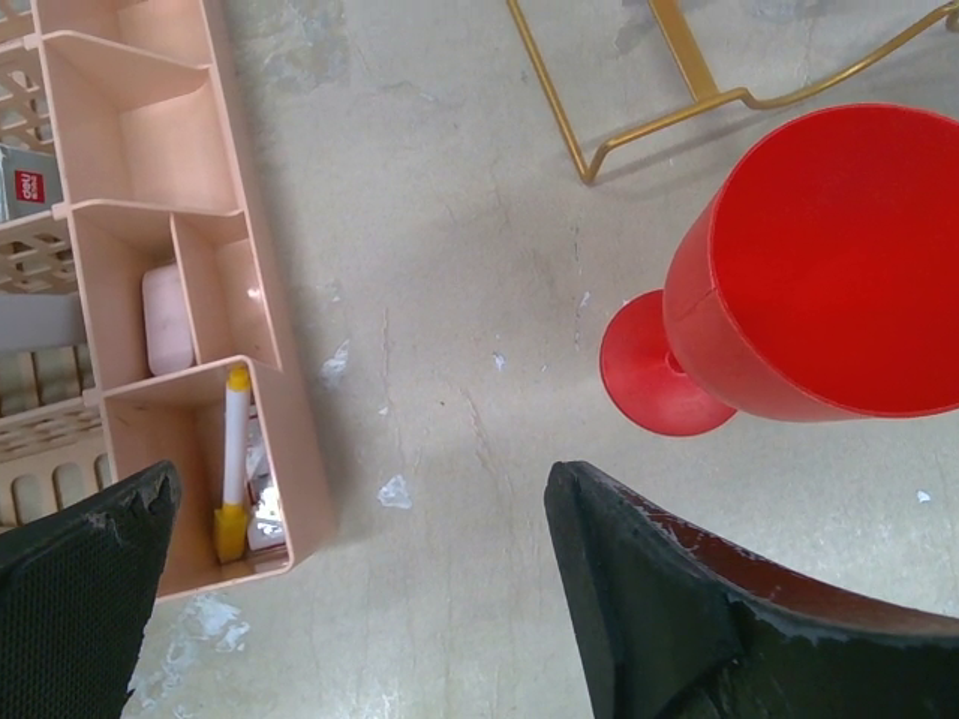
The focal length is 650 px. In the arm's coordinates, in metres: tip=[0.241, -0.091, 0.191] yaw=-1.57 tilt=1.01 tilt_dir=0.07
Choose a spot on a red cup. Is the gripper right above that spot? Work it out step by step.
Red cup: at (842, 307)
Spot straight below the gripper: (425, 478)
Gap right in the picture ≈ 0.153 m
Gap up in the picture ≈ 0.060 m
Picture right, in the arm's axes = (cos(yaw), sin(yaw)) = (cos(-1.57), sin(-1.57)) = (0.001, -1.000)
Picture up, in the arm's axes = (-sin(yaw), cos(yaw)) = (1.000, 0.001)
Move = gap right × picture right + gap up × picture up = 0.153 × (0.001, -1.000) + 0.060 × (1.000, 0.001) = (0.060, -0.153) m
Target = tip + move = (0.241, -0.091) + (0.060, -0.153) = (0.301, -0.244) m
Distance to move = √(0.060² + (-0.153)²) = 0.164 m
Lined up (within 0.02 m)? 0.164 ≥ 0.02, so no
